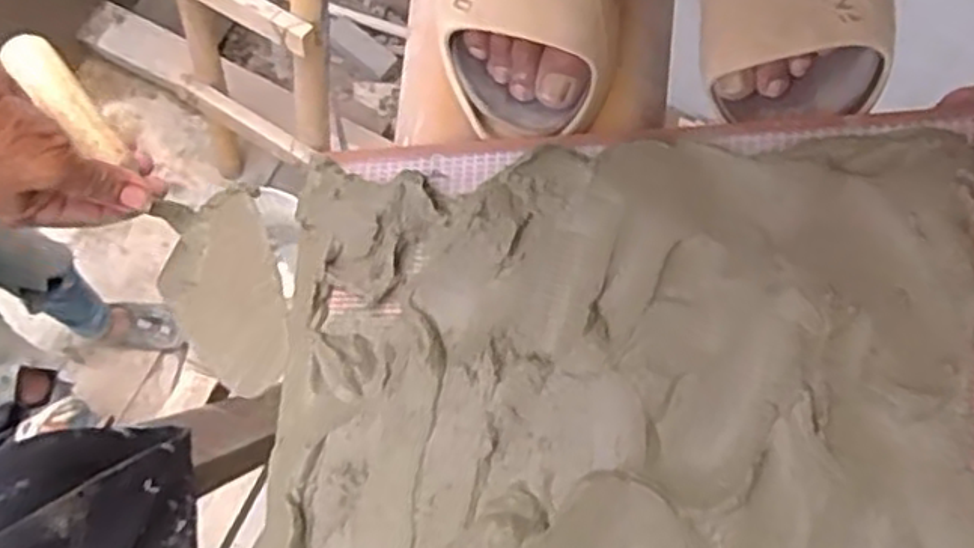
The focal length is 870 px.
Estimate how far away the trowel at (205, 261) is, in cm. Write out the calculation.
Edges: (32, 35), (265, 392)
Actual span ≈ 26.5 cm
Span in the image = √((265 - 32)² + (392 - 35)²) = 426 px
Depth = focal length · actual span / span in the image = 870 · 26.5 / 426 = 54.1 cm
